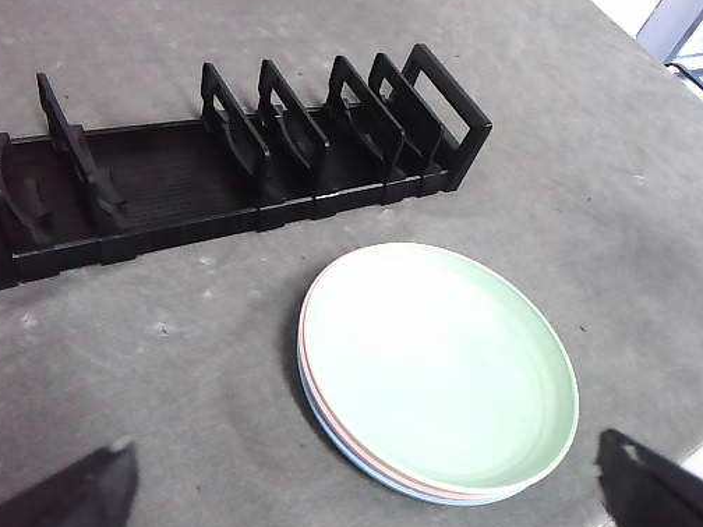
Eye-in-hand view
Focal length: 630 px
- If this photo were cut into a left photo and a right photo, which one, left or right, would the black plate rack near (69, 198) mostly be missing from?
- right
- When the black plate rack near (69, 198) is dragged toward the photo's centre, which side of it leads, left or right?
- right
